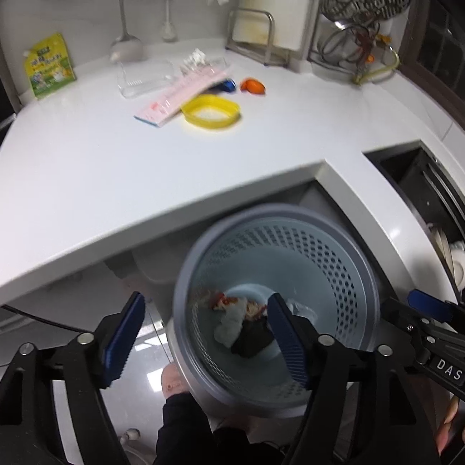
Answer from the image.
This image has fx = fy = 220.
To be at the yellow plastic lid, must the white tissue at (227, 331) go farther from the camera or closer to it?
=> Closer.
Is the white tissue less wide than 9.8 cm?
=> Yes.
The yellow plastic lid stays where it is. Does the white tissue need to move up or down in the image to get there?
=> Up.
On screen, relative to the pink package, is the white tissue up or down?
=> Down.
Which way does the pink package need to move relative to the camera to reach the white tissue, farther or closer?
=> Farther.
